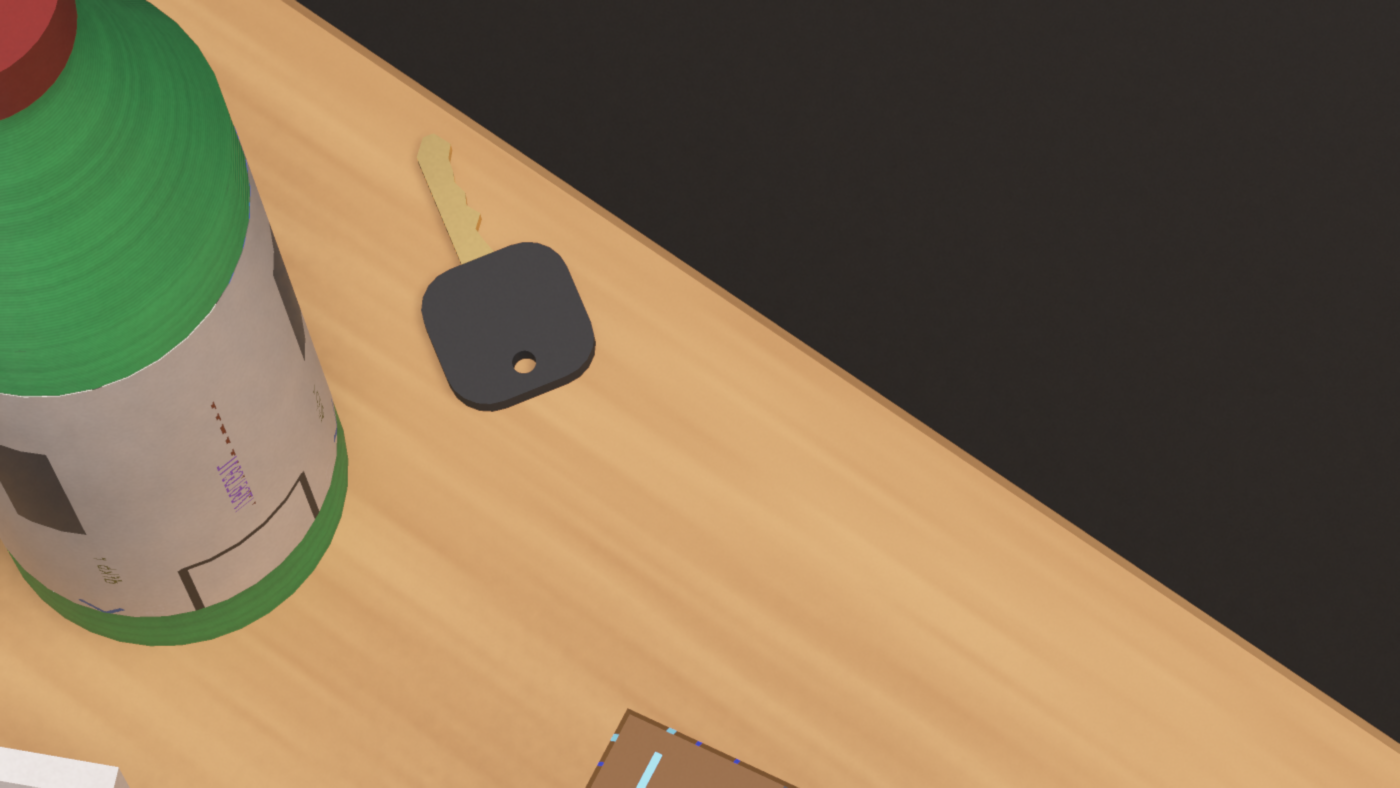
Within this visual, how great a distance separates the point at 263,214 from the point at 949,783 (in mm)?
151

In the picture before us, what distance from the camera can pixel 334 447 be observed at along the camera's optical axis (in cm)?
88.7

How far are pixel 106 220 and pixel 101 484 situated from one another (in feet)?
0.239

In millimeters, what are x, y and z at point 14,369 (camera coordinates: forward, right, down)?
(781, -98, -4)

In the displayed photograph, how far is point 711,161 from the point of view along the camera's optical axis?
1.481m

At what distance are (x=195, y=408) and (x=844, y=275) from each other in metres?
0.684

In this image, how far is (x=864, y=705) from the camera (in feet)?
2.896

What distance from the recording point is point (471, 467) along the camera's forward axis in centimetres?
90.3

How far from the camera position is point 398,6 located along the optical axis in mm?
1551

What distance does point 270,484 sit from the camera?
85.7cm

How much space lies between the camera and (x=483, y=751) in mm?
884

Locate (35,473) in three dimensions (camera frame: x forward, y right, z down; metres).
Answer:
(0.822, -0.100, 0.012)

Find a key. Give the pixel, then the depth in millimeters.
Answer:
(499,306), 909 millimeters

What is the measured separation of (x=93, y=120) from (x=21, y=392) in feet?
0.176

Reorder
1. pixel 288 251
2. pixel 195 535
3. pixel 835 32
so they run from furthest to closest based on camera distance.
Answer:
1. pixel 835 32
2. pixel 288 251
3. pixel 195 535

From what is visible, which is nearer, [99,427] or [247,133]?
[99,427]

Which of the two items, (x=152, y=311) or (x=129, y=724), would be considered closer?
(x=152, y=311)

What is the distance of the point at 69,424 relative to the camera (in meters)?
0.801
